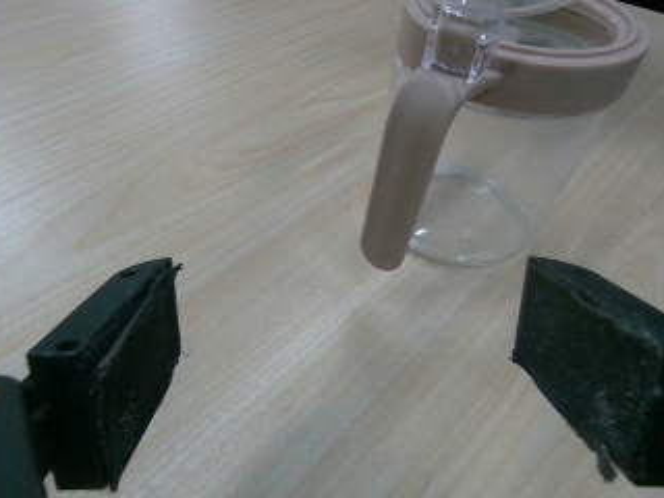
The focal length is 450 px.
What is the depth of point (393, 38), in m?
0.353
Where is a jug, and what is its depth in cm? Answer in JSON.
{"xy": [515, 67], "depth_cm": 12.9}
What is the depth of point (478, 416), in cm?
15.3
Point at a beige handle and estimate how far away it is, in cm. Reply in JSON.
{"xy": [434, 94], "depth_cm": 12.4}
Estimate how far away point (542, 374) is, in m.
0.089
